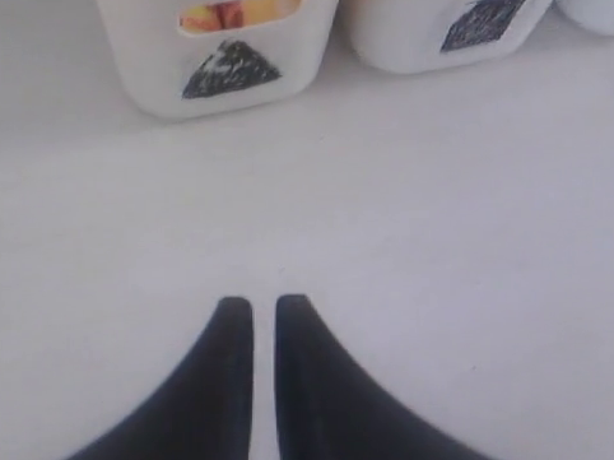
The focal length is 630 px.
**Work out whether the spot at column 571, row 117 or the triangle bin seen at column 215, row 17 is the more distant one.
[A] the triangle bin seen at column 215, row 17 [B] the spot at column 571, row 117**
[B]

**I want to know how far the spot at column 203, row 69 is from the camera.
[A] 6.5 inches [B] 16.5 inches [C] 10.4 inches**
[B]

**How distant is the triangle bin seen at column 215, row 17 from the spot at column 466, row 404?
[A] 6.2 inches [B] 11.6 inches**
[B]

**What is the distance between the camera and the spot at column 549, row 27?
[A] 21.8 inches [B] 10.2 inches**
[A]

